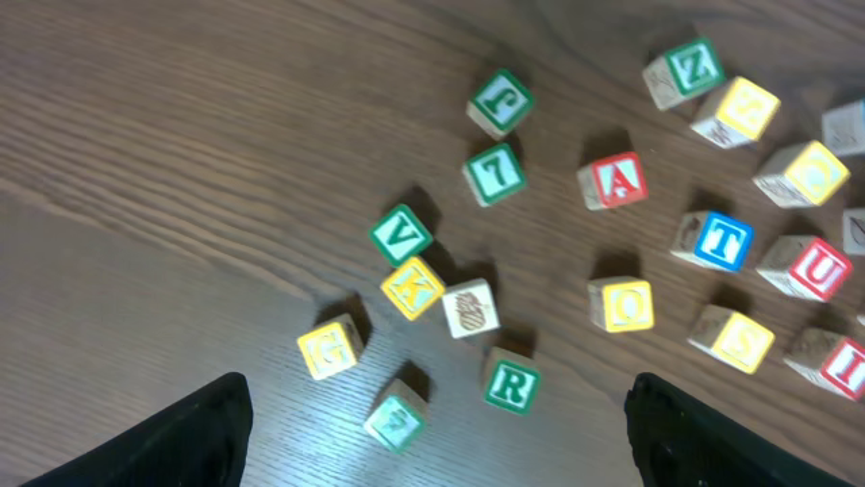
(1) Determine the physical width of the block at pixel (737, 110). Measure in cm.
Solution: 3.9 cm.
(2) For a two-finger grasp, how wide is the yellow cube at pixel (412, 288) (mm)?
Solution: 32 mm.
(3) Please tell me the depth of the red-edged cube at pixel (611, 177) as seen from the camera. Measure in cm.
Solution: 27.6 cm.
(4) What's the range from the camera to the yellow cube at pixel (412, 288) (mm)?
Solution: 279 mm.
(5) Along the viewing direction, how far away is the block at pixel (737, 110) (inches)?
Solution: 10.7 in.
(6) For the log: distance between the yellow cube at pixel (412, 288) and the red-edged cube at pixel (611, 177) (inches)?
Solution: 5.6 in.
